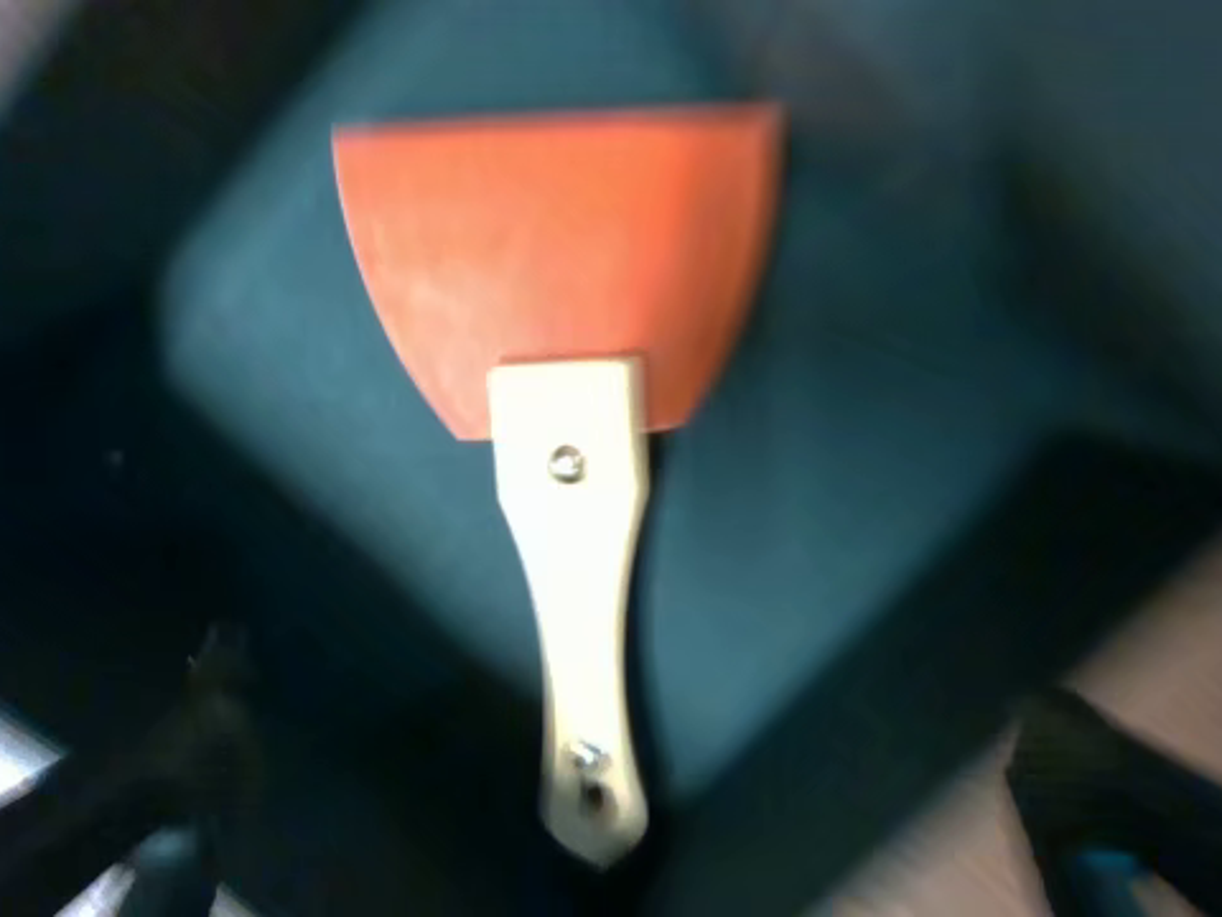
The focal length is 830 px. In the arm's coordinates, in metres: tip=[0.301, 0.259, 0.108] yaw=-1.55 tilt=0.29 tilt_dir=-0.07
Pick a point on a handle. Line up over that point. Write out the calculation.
Handle: pixel (568, 441)
Spot straight below the gripper: (611, 544)
Error right in the picture ≈ -0.011 m
Error up in the picture ≈ 0.023 m
Picture right, in the arm's axes = (cos(yaw), sin(yaw)) = (cos(-1.55), sin(-1.55)) = (0.021, -1.000)
Picture up, in the arm's axes = (-sin(yaw), cos(yaw)) = (1.000, 0.021)
Move = error right × picture right + error up × picture up = -0.011 × (0.021, -1.000) + 0.023 × (1.000, 0.021) = (0.023, 0.011) m
New position = tip + move = (0.301, 0.259) + (0.023, 0.011) = (0.324, 0.270) m
Distance to move = √(0.023² + 0.011²) = 0.025 m
Already lined up (within 0.02 m)? 0.025 ≥ 0.02, so no
